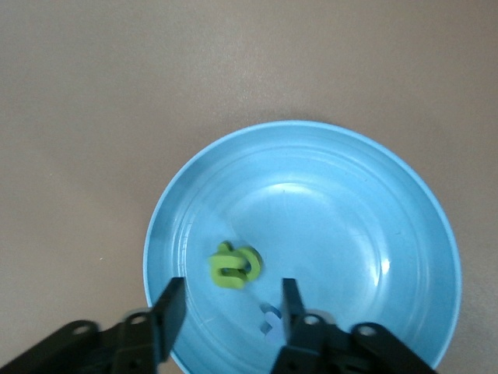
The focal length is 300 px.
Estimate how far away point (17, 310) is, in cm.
25.7
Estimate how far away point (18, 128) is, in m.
0.246
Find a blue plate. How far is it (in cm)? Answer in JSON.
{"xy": [338, 216], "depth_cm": 20.2}
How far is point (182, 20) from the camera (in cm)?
21.7
